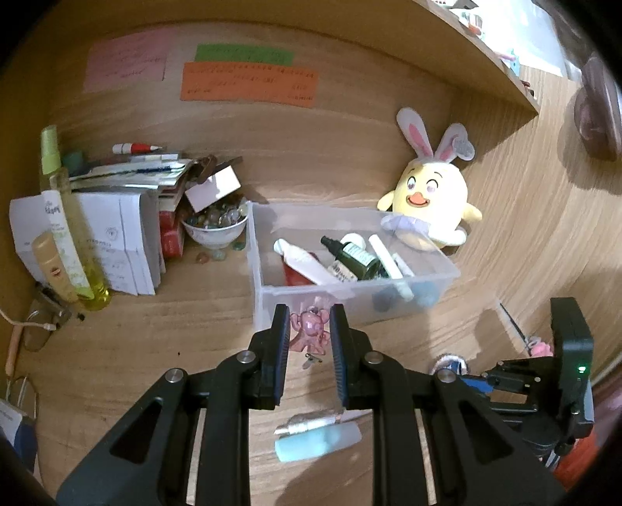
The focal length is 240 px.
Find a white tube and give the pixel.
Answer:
(301, 262)

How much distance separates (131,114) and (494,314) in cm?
67.6

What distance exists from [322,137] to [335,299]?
28.5 centimetres

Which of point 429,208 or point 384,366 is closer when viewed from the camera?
point 384,366

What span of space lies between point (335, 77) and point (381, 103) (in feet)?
0.344

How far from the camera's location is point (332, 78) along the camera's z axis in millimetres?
314

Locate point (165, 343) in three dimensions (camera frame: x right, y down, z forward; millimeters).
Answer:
(-153, 96, 204)

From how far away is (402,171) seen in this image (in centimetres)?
47.2

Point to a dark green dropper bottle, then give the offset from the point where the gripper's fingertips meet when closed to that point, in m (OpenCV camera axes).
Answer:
(352,254), offset (0.057, -0.031, 0.190)

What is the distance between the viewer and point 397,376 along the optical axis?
0.067 meters

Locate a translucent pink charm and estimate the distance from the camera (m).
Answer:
(309, 331), 0.122 m

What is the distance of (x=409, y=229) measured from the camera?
0.377 meters

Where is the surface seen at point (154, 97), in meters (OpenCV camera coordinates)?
(-0.229, -0.226, 0.237)

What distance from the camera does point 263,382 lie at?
0.070m

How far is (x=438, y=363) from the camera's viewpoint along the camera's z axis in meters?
0.236

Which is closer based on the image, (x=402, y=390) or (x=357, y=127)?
(x=402, y=390)

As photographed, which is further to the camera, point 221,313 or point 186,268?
point 186,268

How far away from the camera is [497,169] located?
0.330 m

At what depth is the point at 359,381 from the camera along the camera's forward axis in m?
0.069

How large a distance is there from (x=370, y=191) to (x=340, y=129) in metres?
0.153
